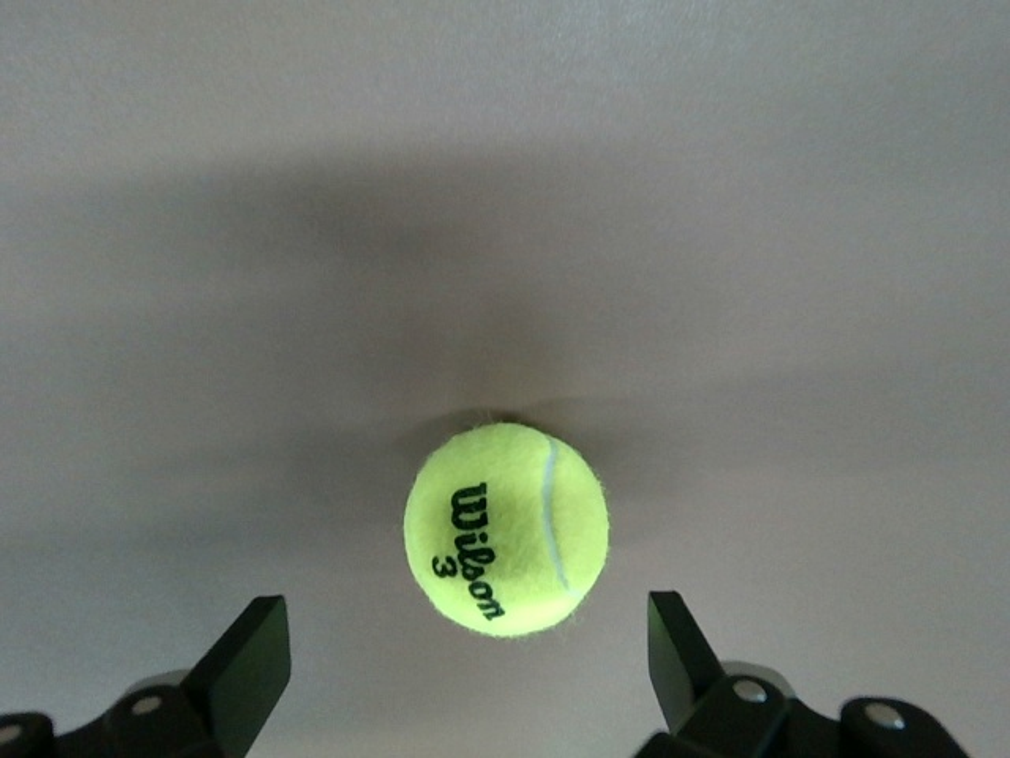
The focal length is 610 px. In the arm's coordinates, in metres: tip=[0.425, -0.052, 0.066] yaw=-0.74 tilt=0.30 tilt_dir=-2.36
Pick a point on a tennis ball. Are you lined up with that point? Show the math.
Tennis ball: at (507, 525)
Going straight down, the gripper lands at: (470, 578)
Error right in the picture: about 0.011 m
Error up in the picture: about 0.015 m
Picture right, in the arm's axes = (cos(yaw), sin(yaw)) = (cos(-0.74), sin(-0.74)) = (0.738, -0.674)
Picture up, in the arm's axes = (-sin(yaw), cos(yaw)) = (0.674, 0.738)
Move = error right * picture right + error up * picture up = 0.011 * (0.738, -0.674) + 0.015 * (0.674, 0.738) = (0.018, 0.004) m
Goal = tip + move = (0.425, -0.052) + (0.018, 0.004) = (0.443, -0.048) m
Length of the move = sqrt(0.018^2 + 0.004^2) = 0.018 m
Lined up (within 0.02 m)? 0.018 < 0.02, so yes
